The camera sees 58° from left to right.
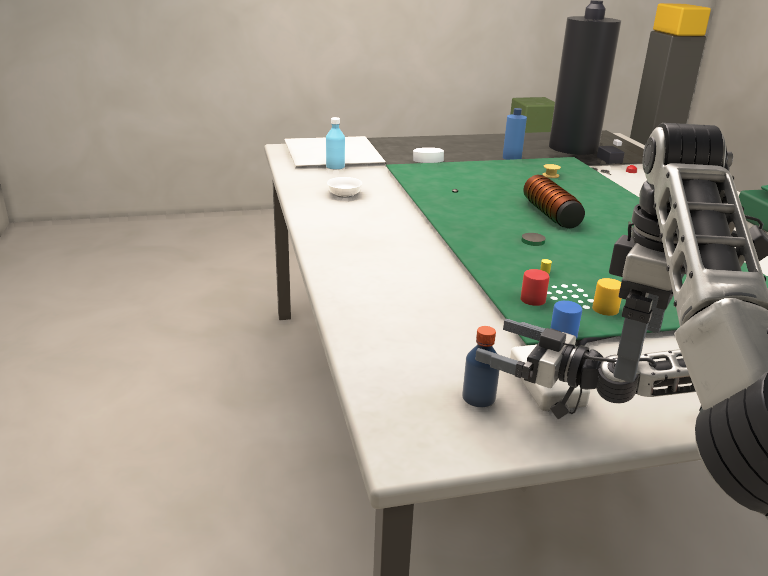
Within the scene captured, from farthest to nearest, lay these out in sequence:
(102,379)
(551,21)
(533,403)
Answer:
(551,21) > (102,379) > (533,403)

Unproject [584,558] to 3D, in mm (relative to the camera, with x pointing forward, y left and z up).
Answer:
(1867, -537, -725)

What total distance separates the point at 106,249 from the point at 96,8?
118.4cm

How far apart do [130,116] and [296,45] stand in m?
0.96

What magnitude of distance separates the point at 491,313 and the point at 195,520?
1049 mm

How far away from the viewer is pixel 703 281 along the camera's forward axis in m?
0.54

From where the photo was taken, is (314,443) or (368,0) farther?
(368,0)

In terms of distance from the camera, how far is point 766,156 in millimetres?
3879

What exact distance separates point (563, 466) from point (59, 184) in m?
3.46

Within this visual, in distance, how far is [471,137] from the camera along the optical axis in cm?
281.2

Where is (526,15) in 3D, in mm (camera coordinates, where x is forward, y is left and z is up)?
(3940, -806, 1541)

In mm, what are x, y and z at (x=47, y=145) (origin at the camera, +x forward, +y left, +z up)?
(3659, 1767, 748)

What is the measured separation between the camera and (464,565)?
183.3 centimetres

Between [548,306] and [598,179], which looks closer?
[548,306]

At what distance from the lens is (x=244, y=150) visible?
3.91 m

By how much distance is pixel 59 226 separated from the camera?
376.7cm

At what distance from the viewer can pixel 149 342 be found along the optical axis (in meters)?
2.76

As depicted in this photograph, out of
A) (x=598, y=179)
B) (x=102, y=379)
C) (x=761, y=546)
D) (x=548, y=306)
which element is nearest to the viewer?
(x=548, y=306)

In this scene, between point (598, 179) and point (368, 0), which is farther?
point (368, 0)

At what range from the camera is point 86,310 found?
296.6 cm

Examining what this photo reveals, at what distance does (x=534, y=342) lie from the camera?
1.40 metres

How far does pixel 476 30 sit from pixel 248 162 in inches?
58.36

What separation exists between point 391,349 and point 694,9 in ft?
8.45
